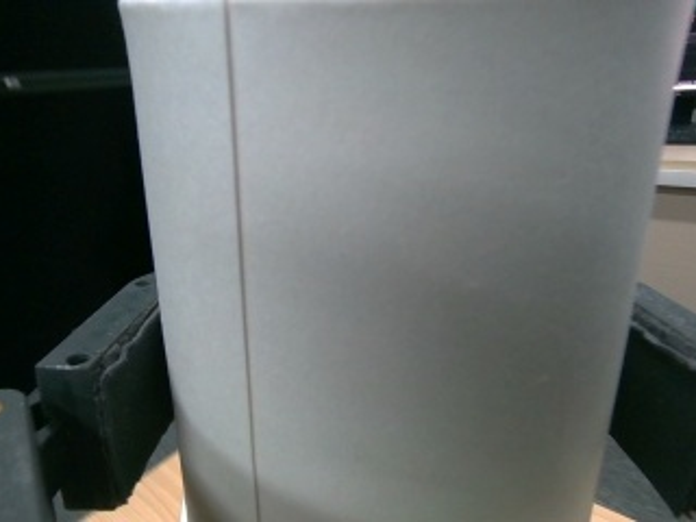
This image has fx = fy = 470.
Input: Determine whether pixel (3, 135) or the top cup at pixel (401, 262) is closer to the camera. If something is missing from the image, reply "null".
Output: The top cup at pixel (401, 262).
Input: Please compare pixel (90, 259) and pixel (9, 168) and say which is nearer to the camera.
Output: Pixel (9, 168).
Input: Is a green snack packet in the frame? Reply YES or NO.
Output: NO.
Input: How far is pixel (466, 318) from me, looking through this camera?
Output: 0.052 metres.
